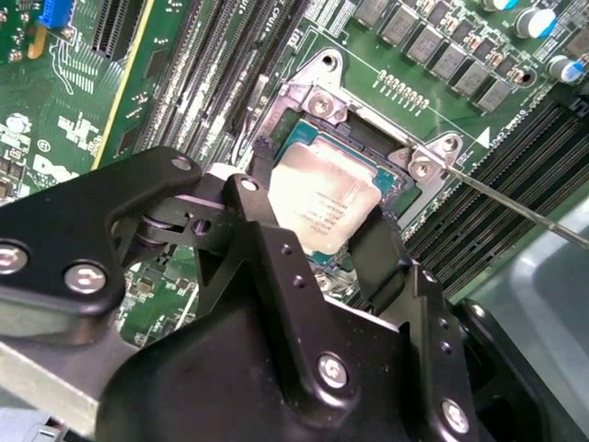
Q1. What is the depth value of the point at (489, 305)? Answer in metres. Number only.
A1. 0.168

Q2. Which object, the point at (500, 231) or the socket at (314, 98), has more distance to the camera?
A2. point at (500, 231)

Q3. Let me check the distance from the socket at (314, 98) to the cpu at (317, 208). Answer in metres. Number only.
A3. 0.043

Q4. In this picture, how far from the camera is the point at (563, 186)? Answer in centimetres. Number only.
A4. 14.4

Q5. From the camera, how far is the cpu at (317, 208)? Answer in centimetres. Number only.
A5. 14.7

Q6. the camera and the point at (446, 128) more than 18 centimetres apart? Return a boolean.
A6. false

